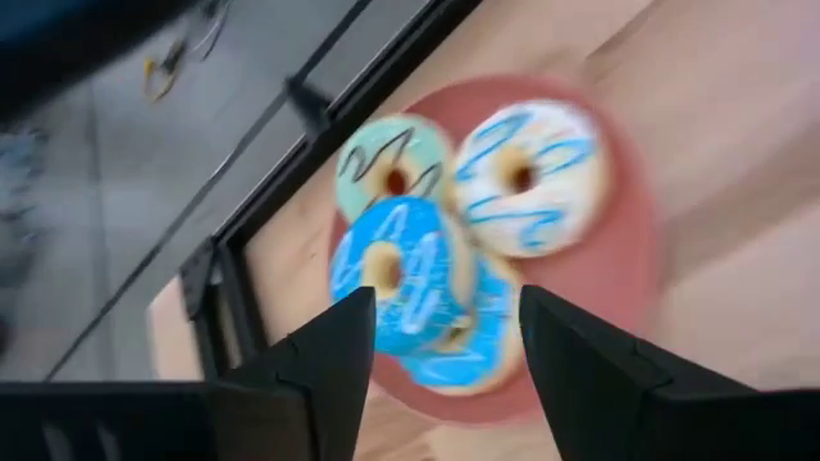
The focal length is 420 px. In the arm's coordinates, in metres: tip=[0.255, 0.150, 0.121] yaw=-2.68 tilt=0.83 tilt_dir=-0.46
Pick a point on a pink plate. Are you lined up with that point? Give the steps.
Pink plate: pixel (629, 256)
Going straight down, the gripper lands at: (576, 331)
Error right in the image ≈ 0.032 m
Error up in the image ≈ 0.033 m
Image right, in the arm's axes = (cos(yaw), sin(yaw)) = (cos(-2.68), sin(-2.68)) = (-0.895, -0.445)
Image up, in the arm's axes = (-sin(yaw), cos(yaw)) = (0.445, -0.895)
Move = error right × image right + error up × image up = 0.032 × (-0.895, -0.445) + 0.033 × (0.445, -0.895) = (-0.014, -0.044) m
New position = tip + move = (0.255, 0.150) + (-0.014, -0.044) = (0.241, 0.106) m
Length of the move = √((-0.014)² + (-0.044)²) = 0.046 m
Lined up (within 0.02 m)? 0.046 ≥ 0.02, so no
